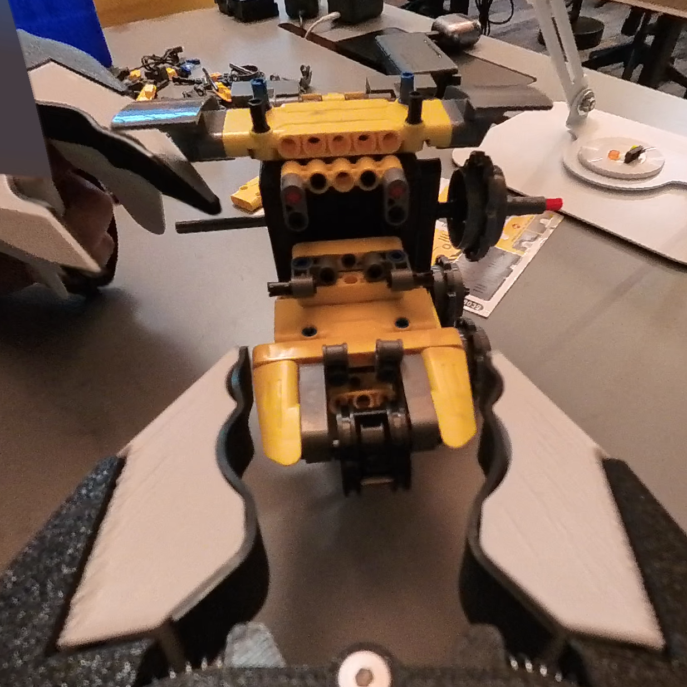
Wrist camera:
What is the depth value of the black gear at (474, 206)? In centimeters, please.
15.7 centimeters, roughly.
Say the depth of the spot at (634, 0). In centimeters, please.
Close to 23.4 centimeters.
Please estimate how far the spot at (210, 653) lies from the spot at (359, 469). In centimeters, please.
Close to 6.8 centimeters.
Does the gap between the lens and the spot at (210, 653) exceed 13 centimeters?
no
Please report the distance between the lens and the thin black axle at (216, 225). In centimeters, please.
Looks like 18.5 centimeters.
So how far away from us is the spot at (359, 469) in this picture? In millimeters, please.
127 millimeters.
